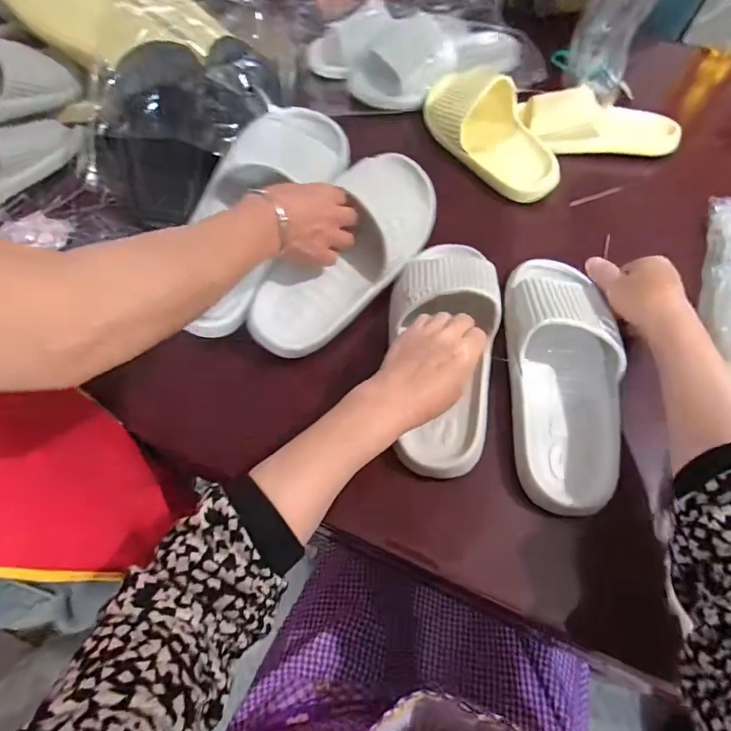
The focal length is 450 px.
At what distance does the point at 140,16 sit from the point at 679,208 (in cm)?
80.9

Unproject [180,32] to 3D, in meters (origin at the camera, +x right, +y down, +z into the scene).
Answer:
(-0.261, -0.470, 0.649)

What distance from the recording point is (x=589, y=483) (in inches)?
15.41

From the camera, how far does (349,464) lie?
14.21 inches

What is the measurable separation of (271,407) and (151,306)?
0.763 ft

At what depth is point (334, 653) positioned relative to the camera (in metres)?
0.523

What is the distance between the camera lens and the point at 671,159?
0.663 m

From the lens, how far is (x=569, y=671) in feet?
1.799

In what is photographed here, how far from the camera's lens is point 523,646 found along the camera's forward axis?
1.799 ft

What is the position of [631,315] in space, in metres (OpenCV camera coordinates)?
(0.248, -0.047, 0.420)

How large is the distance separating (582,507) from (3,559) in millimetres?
467

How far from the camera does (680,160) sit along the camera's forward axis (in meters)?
0.658

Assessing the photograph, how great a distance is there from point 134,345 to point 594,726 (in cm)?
113.6

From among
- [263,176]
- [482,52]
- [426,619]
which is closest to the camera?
[263,176]

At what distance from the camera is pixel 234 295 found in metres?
0.461

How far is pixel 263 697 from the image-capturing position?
50.0cm

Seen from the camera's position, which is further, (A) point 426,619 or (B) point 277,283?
(A) point 426,619

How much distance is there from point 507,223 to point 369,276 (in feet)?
0.929

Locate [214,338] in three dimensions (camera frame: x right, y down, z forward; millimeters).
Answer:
(-153, -28, 461)

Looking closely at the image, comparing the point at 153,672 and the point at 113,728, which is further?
the point at 153,672

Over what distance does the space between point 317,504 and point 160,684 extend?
144mm

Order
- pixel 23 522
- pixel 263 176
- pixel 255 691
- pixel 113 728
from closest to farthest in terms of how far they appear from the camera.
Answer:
pixel 113 728 < pixel 23 522 < pixel 263 176 < pixel 255 691

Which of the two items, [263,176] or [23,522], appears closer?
[23,522]
